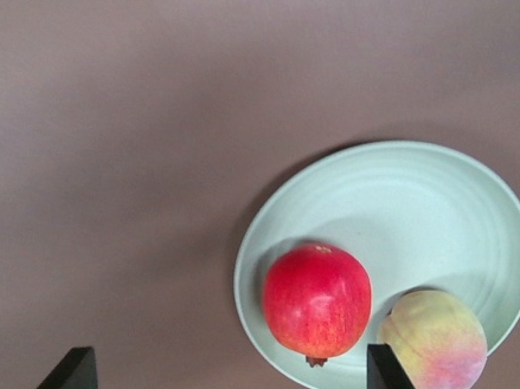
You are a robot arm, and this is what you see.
The left-right offset of the red fruit seen at (316, 299) with respect to the end effector is 4.7 centimetres right.
To be in line with the green plate seen at (412, 202), the fingertips should slide 12.2 centimetres right.
Viewed through the wrist-mounted camera, the green plate seen at (412, 202) is displaced vertically from the gripper's boresight by 2.8 centimetres up.
